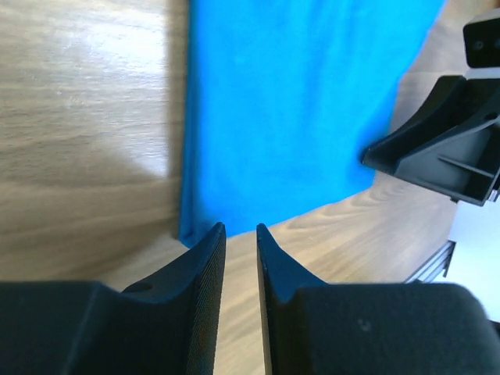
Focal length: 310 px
the cloth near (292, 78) left/right of gripper: Right.
fingers to the cloth forward along the gripper's axis: 7.5 centimeters.
